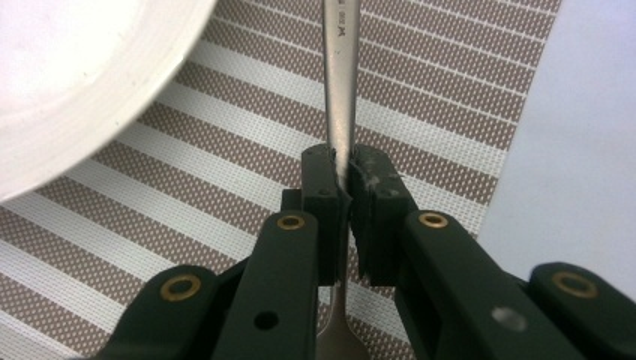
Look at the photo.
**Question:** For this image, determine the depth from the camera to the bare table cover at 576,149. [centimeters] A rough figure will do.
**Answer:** It's about 12 centimeters away.

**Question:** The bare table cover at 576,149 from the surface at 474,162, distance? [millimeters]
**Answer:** Estimated: 38 millimeters.

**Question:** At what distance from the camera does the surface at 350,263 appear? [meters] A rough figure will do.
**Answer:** Estimated at 0.11 meters.

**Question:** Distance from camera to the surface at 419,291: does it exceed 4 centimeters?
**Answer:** yes

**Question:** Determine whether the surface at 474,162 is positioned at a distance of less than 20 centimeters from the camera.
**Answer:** yes

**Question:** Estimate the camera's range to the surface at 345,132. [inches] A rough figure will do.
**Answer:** Roughly 4 inches.

